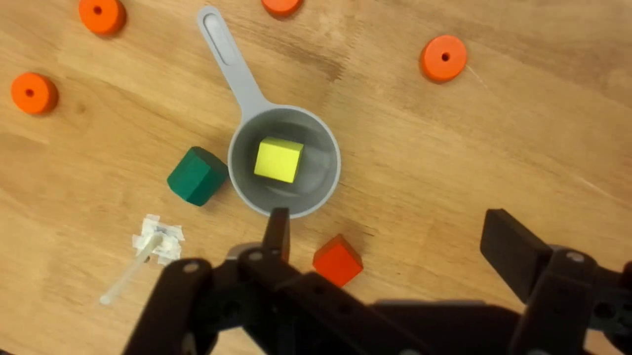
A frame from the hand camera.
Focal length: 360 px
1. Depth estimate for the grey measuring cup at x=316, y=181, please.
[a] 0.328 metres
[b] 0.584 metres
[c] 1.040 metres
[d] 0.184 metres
a
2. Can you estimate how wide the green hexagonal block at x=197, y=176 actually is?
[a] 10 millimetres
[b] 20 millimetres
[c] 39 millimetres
c
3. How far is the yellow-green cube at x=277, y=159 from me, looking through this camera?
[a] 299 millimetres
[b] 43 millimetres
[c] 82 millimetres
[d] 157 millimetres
a
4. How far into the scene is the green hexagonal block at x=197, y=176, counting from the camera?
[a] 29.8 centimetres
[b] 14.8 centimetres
a
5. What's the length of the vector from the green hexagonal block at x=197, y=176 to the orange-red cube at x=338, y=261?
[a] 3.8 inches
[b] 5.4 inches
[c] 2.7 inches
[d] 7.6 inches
b
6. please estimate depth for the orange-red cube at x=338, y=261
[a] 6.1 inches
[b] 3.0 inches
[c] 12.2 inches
c
